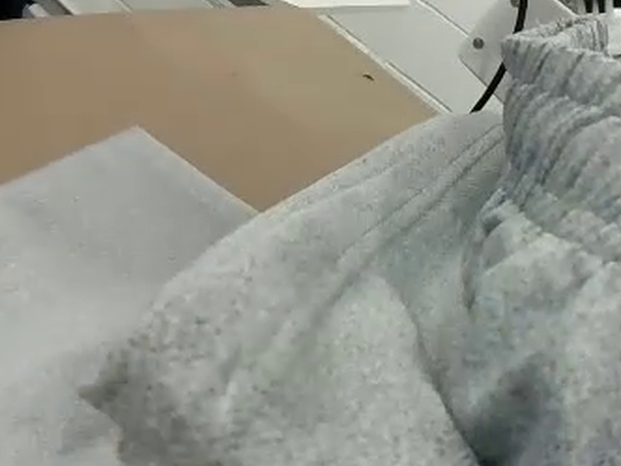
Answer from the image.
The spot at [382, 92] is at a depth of 70 cm.
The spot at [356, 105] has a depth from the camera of 63 cm.
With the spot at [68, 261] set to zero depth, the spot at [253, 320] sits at -19 cm.
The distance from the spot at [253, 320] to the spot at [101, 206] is 25 cm.
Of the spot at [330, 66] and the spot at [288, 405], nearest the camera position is the spot at [288, 405].
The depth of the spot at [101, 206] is 33 cm.
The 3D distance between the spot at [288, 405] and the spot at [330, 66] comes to 61 cm.
